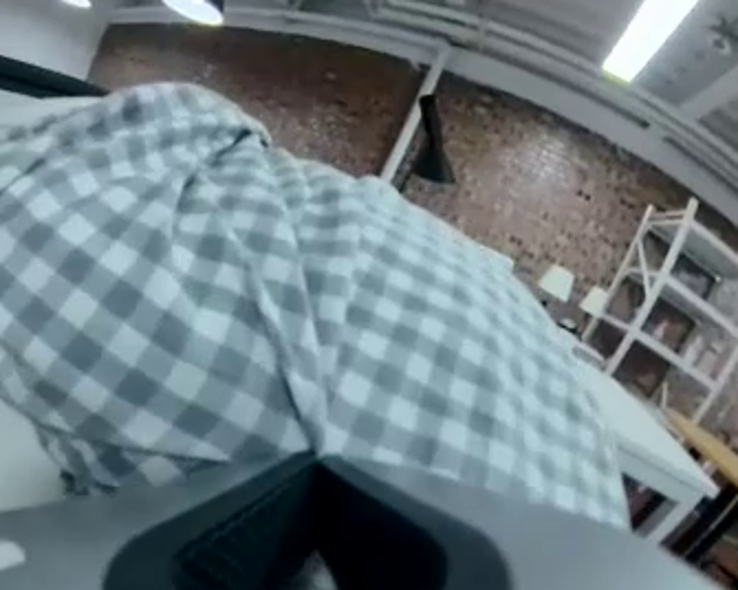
Of the spot at pixel (133,25) and the spot at pixel (470,111), the camera is closer to the spot at pixel (470,111).
The spot at pixel (606,172) sits 2.46 m from the camera.
The distance separating the spot at pixel (578,232) and the spot at pixel (624,205) is roughly 0.47 m.
